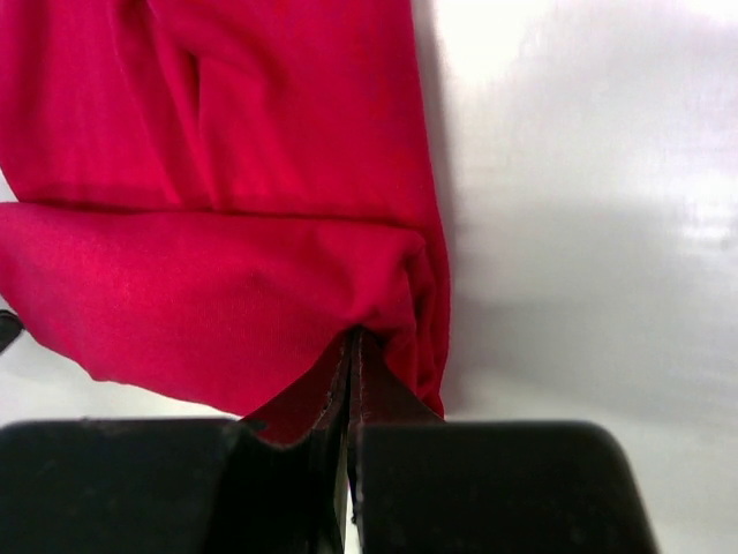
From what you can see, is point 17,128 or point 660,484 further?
point 17,128

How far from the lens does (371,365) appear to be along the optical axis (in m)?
0.109

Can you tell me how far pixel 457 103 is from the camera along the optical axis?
11.7 centimetres

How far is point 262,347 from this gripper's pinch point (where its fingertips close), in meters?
0.033

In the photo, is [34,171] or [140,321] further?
[34,171]

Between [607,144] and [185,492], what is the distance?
113 mm

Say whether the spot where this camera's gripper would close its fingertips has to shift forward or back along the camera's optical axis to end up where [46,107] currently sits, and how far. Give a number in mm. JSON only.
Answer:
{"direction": "forward", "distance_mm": 31}

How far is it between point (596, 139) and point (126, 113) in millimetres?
155

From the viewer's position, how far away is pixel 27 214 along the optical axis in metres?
0.191

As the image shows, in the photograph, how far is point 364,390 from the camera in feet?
0.304

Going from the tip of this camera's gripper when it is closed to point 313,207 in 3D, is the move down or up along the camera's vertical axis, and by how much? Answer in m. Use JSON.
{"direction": "up", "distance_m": 0.042}

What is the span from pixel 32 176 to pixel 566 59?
21.3cm

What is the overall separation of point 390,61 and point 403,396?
3.28 inches

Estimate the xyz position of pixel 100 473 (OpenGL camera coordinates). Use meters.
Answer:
(-0.019, -0.014, -0.032)

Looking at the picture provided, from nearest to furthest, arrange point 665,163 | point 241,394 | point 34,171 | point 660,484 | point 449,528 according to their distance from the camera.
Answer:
point 449,528 → point 665,163 → point 660,484 → point 241,394 → point 34,171

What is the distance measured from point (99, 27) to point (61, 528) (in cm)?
17.6

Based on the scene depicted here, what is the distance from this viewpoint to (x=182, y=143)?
0.156 metres

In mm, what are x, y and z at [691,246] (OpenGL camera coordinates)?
(77, 8, -109)

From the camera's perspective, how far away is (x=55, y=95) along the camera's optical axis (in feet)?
0.577

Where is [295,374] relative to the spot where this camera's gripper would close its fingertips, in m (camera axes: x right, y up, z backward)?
(-0.020, -0.012, -0.004)

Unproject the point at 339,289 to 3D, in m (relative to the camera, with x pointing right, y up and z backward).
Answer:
(-0.009, -0.003, -0.133)

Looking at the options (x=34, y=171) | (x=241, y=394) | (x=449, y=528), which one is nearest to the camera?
(x=449, y=528)

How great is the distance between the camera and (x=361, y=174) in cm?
13.2

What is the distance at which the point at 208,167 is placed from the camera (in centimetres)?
15.1

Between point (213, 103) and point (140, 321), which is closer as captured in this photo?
point (213, 103)

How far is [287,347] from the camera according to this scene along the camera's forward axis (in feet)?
0.494

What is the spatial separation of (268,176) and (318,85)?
0.033m
